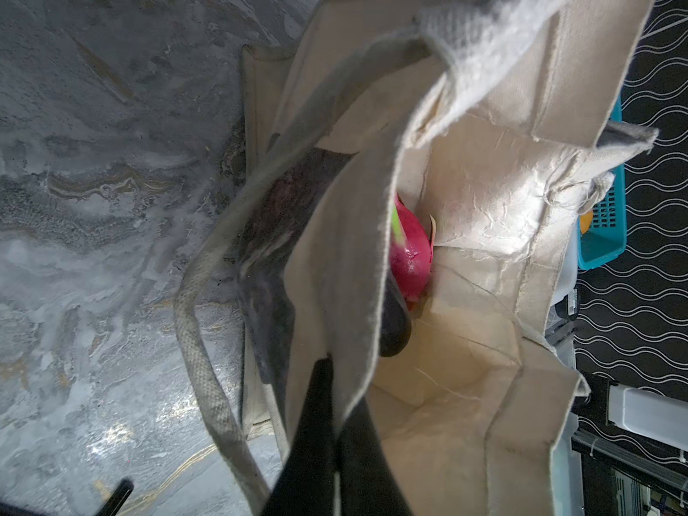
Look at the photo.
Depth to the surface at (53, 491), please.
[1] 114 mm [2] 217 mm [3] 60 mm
2
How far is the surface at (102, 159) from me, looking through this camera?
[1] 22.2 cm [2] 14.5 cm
1
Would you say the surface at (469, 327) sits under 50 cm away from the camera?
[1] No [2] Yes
2
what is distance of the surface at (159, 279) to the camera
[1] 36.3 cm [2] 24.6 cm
2
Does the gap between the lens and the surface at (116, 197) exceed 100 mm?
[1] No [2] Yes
2
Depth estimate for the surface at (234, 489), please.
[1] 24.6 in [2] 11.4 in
2
